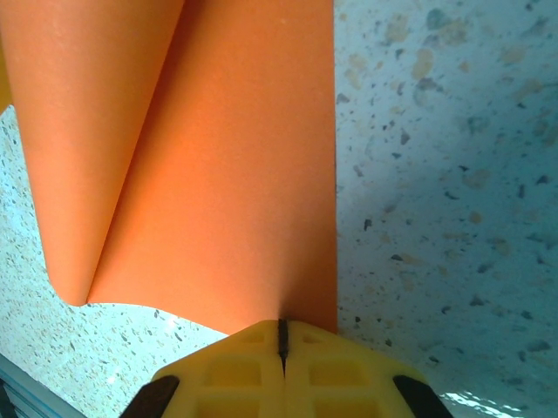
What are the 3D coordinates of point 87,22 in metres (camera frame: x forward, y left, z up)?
(0.062, 0.035, 0.035)

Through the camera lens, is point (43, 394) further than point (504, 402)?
Yes

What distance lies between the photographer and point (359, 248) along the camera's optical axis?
0.074 meters

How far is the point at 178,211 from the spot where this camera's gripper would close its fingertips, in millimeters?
46

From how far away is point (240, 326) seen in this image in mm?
103

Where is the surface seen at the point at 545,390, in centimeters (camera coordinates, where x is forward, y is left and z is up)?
(6.4, -5.0, -3.4)

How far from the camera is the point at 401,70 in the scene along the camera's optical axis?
5.7 cm

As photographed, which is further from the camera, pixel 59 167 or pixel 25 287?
pixel 25 287

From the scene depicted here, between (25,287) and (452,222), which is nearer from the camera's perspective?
(452,222)

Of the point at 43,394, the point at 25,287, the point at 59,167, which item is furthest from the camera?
the point at 43,394

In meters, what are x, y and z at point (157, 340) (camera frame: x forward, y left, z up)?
(0.133, 0.048, -0.050)

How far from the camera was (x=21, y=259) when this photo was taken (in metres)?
0.175

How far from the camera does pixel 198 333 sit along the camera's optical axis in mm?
116

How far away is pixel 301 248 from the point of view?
0.264 feet

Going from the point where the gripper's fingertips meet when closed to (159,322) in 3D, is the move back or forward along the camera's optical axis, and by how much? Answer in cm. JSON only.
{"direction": "forward", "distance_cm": 3.4}

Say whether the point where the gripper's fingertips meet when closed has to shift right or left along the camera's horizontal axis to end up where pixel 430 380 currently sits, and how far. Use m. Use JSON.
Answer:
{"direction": "right", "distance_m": 0.033}

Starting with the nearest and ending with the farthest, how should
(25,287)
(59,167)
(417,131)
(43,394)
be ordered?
(417,131), (59,167), (25,287), (43,394)

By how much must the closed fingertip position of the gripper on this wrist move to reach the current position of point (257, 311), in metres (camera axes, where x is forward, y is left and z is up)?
(0.003, 0.008, 0.007)

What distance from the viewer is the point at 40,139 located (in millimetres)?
81

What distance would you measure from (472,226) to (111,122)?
7.9 cm

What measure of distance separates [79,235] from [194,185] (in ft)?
0.144

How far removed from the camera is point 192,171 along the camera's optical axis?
0.288 ft

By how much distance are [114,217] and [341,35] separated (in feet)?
0.293

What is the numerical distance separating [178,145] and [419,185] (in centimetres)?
5.8

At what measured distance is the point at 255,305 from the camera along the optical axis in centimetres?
9.5
